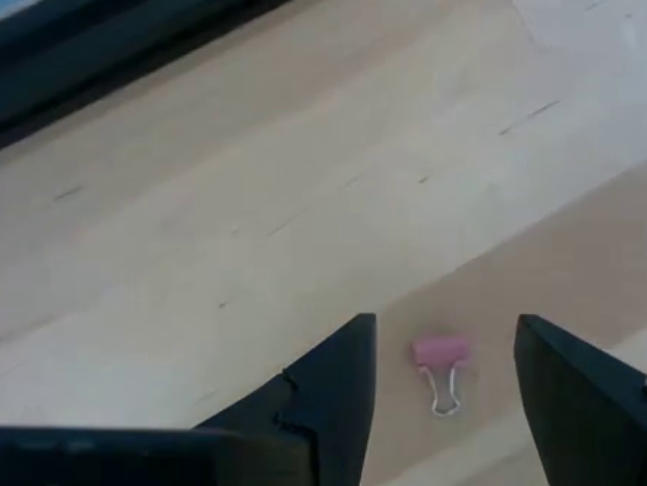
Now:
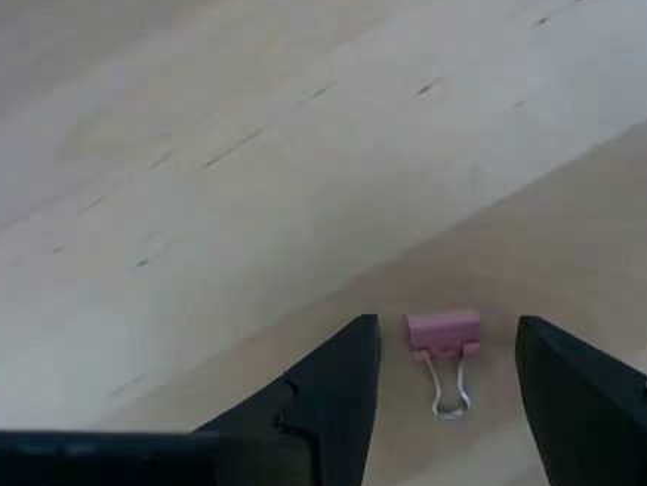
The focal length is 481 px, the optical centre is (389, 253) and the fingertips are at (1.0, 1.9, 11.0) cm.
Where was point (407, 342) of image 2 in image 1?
[412, 360]
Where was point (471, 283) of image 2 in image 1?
[463, 316]
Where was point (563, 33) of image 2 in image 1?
[520, 139]
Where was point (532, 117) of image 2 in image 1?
[503, 193]
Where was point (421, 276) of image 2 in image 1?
[423, 313]
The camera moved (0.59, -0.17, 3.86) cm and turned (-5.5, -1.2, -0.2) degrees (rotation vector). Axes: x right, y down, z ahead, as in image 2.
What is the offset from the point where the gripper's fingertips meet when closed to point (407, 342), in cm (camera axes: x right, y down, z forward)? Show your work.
Same point in image 1: (412, 360)
Lens distortion: small
With the camera's turn undone = (412, 360) rotated by (5.5, 1.2, 0.2) degrees = (421, 313)
Parallax in y = 313 − 342 = -29 px
Pixels from centre = 313 − 253 = 60 px
Depth = (focal length × move down − pixels from centre × move ahead) ÷ parallax = (481 × (-0.17) − 60 × 3.86) ÷ (-29) = (-81.77 − 231.6) ÷ (-29) = -313.37 ÷ (-29) = 10.8 cm
Right of the camera = (x − centre x) × depth ÷ focal length = (407 − 389) × 10.8 ÷ 481 = 0.4 cm
Down from the camera = (y − centre y) × depth ÷ focal length = (342 − 253) × 10.8 ÷ 481 = 2.0 cm
From the fingertips = (right, down, depth) − fingertips = (0.4, 2.0, 10.8) − (1.0, 1.9, 11.0) = (-0.6, 0.1, -0.2) cm
Between the fingers? yes
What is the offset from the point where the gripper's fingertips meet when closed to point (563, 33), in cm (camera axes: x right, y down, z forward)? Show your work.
Same point in image 1: (520, 139)
Lens distortion: small
With the camera's turn undone = (520, 139) rotated by (5.5, 1.2, 0.2) degrees = (535, 89)
Parallax in y = 89 − 33 = 56 px
Pixels from centre = 89 − 253 = -164 px
Depth = (focal length × move down − pixels from centre × move ahead) ÷ parallax = (481 × (-0.17) − (-164) × 3.86) ÷ 56 = (-81.77 − (-633.04)) ÷ 56 = 551.27 ÷ 56 = 9.8 cm
Right of the camera = (x − centre x) × depth ÷ focal length = (563 − 389) × 9.8 ÷ 481 = 3.5 cm
Down from the camera = (y − centre y) × depth ÷ focal length = (33 − 253) × 9.8 ÷ 481 = -4.5 cm
From the fingertips = (right, down, depth) − fingertips = (3.5, -4.5, 9.8) − (1.0, 1.9, 11.0) = (2.5, -6.4, -1.2) cm
Between the fingers? no
